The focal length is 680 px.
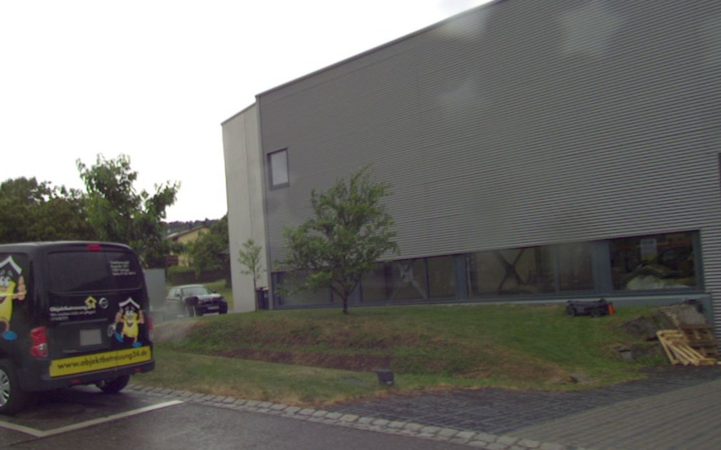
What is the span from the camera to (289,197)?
2498cm

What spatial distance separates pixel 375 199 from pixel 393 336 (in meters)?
3.97

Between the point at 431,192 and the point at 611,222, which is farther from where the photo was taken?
the point at 431,192

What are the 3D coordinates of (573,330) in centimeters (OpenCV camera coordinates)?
(437, 217, 1514)

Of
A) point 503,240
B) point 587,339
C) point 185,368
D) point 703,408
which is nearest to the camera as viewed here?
point 703,408

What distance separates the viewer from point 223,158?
31229mm

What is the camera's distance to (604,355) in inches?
541

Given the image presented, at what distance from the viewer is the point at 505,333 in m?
14.8

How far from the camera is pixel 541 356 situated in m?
13.4

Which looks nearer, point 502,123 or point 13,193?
point 13,193

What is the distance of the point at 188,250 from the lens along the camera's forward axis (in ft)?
40.5

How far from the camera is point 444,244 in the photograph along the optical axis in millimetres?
20880

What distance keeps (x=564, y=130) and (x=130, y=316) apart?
1420cm

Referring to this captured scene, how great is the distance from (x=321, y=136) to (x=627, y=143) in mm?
9933

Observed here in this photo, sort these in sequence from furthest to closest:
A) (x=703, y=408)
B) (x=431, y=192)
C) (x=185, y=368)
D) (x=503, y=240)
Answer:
(x=431, y=192) > (x=503, y=240) > (x=185, y=368) > (x=703, y=408)

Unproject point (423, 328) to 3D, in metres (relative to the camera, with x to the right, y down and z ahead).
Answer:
(1.36, 2.25, 15.42)

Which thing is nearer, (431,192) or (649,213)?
(649,213)

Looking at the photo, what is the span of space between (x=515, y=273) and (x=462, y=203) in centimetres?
1339

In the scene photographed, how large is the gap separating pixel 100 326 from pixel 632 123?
14583 millimetres

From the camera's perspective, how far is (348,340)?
52.0ft

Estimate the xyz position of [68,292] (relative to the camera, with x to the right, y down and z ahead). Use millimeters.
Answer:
(-3034, 681, 6666)

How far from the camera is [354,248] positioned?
700 inches

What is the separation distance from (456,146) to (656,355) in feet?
27.0
